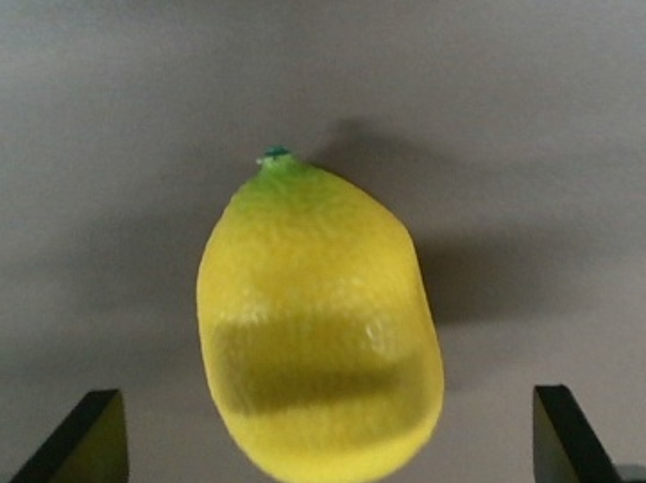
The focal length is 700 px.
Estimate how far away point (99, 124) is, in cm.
20.0
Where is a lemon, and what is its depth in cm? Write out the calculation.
Position in the image: (323, 360)
Endpoints: (200, 345), (423, 290)
Apparent size = √((423 - 200)² + (345 - 290)²) = 230 px
Real size ≈ 5.9 cm
Distance from the camera = focal length × real size / apparent size = 700 × 5.9 / 230 = 18.0 cm
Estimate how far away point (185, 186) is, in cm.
20.5
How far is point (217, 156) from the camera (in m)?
0.202
